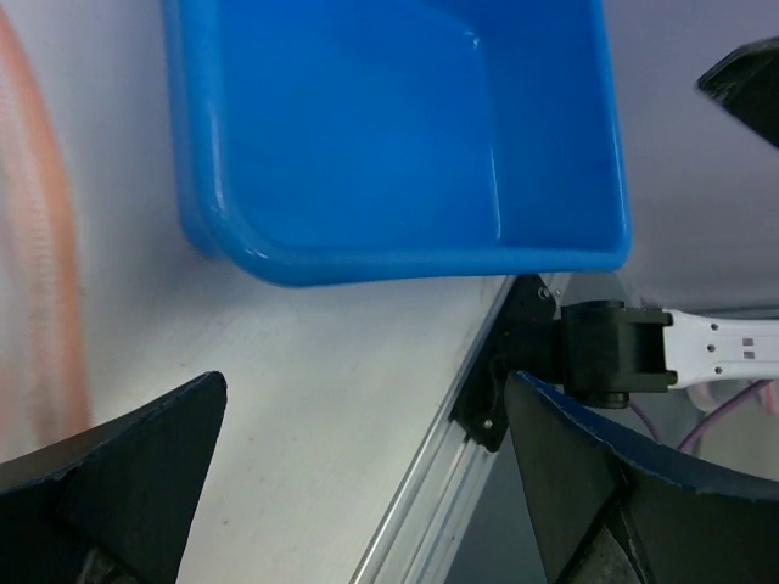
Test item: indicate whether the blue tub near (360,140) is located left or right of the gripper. Going by the photo, left.
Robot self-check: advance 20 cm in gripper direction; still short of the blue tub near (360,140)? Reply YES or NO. YES
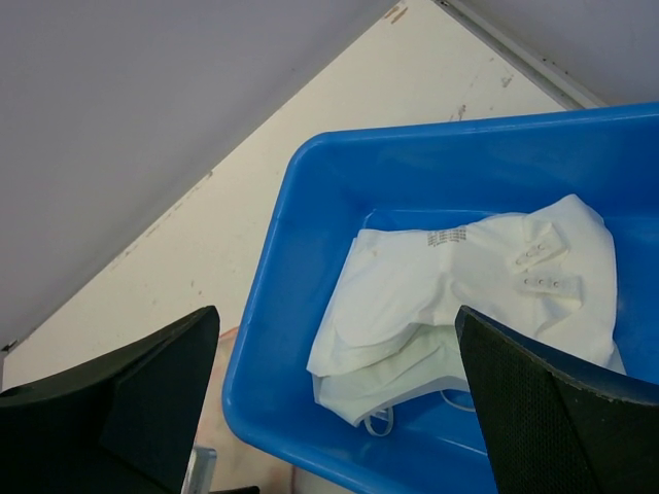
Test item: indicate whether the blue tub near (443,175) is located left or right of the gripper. Going by the photo, right.
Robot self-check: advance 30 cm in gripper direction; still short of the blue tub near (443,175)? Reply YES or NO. NO
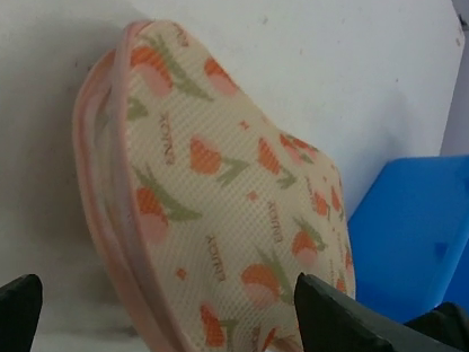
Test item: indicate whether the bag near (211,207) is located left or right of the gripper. Going by the photo, right.
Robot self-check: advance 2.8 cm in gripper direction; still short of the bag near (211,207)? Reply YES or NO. YES
